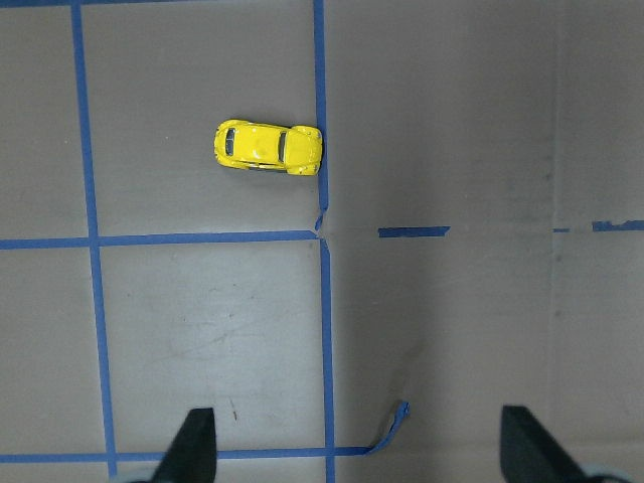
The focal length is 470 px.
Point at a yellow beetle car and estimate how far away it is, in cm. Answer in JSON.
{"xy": [247, 145], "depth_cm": 44.3}
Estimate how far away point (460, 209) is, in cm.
48.5
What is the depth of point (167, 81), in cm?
47.2
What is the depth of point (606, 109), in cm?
47.3
